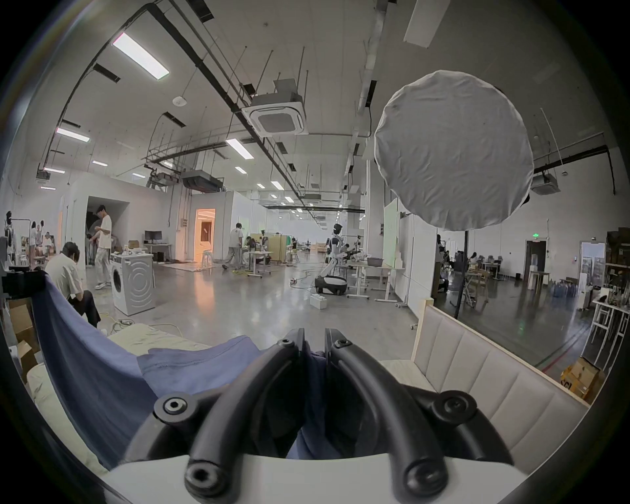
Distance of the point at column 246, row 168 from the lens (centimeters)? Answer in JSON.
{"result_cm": 739}
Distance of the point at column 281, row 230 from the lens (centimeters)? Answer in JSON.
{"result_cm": 776}
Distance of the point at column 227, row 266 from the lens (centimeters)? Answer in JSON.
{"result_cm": 624}
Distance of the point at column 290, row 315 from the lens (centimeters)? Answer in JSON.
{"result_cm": 275}
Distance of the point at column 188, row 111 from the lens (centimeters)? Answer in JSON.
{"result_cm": 395}
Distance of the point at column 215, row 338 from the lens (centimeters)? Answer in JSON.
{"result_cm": 179}
